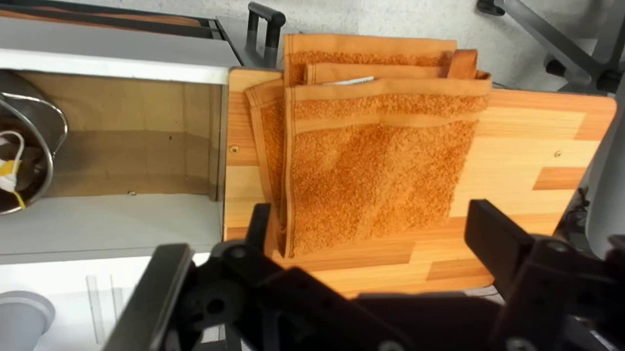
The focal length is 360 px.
Query: Find the depth of point (268, 173).
[A] 55.0 cm [B] 29.6 cm
Result: [B] 29.6 cm
Query: Under 14 cm from the camera, point (35, 289)?
[A] Yes [B] No
Result: [B] No
Query: For this image, determine the depth of the wooden countertop at pixel (532, 146).
[A] 60.1 cm [B] 37.4 cm
Result: [B] 37.4 cm
Query: depth of the white sink at pixel (136, 132)
[A] 34.7 cm [B] 59.5 cm
Result: [A] 34.7 cm
Query: How far off is the folded orange towel at pixel (376, 170) from the white sink at pixel (136, 132)?
[A] 41.2 cm [B] 13.1 cm [C] 23.2 cm
Result: [C] 23.2 cm
Query: Between the wooden countertop at pixel (532, 146) and the pot at pixel (46, 161), how far is it?
[A] 45.4 cm [B] 87.0 cm [C] 23.7 cm
Result: [A] 45.4 cm
Query: Estimate the camera's range to the folded orange towel at pixel (376, 170).
[A] 15.4 cm [B] 61.2 cm [C] 7.7 cm [D] 30.7 cm
Result: [D] 30.7 cm
